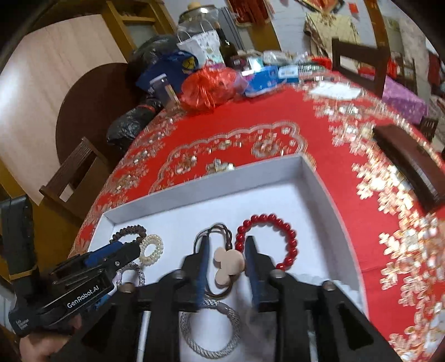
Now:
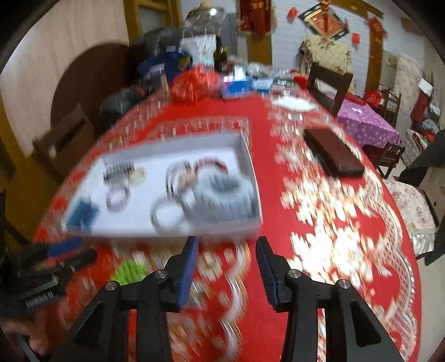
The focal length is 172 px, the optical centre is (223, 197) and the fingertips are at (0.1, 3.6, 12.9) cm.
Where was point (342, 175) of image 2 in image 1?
[438, 205]
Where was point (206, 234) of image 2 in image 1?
out of view
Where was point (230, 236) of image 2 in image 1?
out of view
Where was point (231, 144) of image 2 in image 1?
[288, 176]
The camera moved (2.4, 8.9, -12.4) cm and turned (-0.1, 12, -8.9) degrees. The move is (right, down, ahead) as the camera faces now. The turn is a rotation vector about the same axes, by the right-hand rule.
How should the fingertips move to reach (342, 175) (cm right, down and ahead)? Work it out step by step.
Same point in image 1: (438, 205)
Lens distortion: too large to triangulate
Depth ≈ 25.6 cm
Right of the camera ≈ 21.4 cm
Down from the camera ≈ -4.0 cm
From the fingertips = (right, down, depth) − fingertips = (21.4, -4.0, 25.6) − (0.1, 3.6, 12.9) = (21.3, -7.6, 12.7) cm
Between the fingers? no
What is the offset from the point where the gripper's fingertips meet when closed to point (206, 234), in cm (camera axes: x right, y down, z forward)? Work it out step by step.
Same point in image 1: out of view, so can't triangulate
Depth ≈ 19.2 cm
Right of the camera = (x − centre x) × depth / focal length = (206 − 223) × 19.2 / 172 = -1.9 cm
Down from the camera = (y − centre y) × depth / focal length = (234 − 197) × 19.2 / 172 = 4.1 cm
From the fingertips = (right, down, depth) − fingertips = (-1.9, 4.1, 19.2) − (0.1, 3.6, 12.9) = (-2.0, 0.5, 6.3) cm
Between the fingers? no
